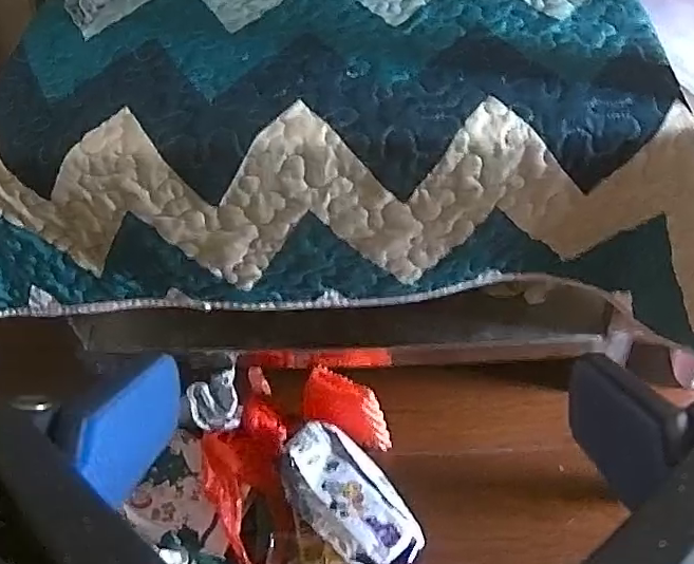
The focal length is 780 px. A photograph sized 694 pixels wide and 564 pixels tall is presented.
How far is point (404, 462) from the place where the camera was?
799 millimetres

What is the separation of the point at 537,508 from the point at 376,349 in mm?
228

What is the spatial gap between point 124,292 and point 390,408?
0.309m

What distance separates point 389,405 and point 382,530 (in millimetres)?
171

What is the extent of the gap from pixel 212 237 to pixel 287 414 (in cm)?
26.5

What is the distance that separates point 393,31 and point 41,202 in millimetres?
329

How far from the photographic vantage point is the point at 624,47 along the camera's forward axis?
1.962 ft

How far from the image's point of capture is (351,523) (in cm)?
70.6

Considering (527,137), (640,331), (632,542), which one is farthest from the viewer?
(640,331)

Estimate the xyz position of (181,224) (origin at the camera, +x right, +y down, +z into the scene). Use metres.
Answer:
(-0.132, -0.044, 0.618)

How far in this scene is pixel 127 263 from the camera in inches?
26.36

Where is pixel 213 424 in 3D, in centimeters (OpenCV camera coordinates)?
(-13.2, 14.3, 77.0)

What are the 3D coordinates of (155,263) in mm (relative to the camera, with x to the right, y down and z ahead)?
(-163, -14, 659)

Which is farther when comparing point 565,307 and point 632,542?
point 565,307

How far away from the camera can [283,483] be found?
75.5cm

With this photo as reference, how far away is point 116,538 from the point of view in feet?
0.224

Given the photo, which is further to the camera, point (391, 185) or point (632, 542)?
point (391, 185)

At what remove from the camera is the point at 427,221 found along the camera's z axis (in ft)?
1.986

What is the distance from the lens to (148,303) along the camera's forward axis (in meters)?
0.724

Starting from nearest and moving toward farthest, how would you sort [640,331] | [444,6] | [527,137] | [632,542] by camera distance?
[632,542] → [527,137] → [444,6] → [640,331]

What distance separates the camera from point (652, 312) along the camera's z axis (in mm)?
666

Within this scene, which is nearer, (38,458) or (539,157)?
(38,458)

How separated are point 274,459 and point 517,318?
0.280 meters
